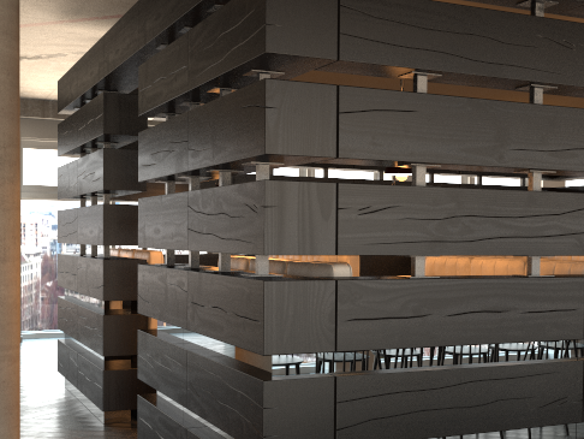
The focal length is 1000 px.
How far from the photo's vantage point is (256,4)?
4073 mm

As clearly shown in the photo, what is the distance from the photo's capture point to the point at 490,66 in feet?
14.0

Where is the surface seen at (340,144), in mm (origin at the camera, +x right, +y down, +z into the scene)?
(202, -295, 4046)

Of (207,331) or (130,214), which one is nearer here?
(207,331)

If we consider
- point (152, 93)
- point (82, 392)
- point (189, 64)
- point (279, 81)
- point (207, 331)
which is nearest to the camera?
point (279, 81)

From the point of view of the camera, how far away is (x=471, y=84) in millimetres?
4515

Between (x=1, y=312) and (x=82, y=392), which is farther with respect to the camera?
(x=82, y=392)

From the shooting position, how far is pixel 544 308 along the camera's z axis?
14.3 feet

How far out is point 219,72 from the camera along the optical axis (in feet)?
15.0

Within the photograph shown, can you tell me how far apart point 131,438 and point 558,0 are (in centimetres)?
426

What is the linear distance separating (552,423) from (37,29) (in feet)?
20.8

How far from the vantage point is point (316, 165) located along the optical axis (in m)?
10.2

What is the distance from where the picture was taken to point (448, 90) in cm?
893

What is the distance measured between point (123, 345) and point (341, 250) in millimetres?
3720

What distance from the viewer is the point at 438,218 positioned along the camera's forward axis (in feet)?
13.7

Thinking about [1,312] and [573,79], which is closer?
[573,79]

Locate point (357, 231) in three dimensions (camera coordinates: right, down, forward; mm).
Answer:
(270, 48, 4065)

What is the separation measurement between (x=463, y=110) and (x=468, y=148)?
164 millimetres

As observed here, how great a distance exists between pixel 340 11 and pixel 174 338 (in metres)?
2.25

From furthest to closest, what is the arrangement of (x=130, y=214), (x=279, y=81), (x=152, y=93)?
1. (x=130, y=214)
2. (x=152, y=93)
3. (x=279, y=81)

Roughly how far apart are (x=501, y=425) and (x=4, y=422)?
317 centimetres

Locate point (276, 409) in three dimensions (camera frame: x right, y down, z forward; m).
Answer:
(-0.05, 0.74, 3.95)

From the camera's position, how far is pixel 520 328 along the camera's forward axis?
4303 millimetres
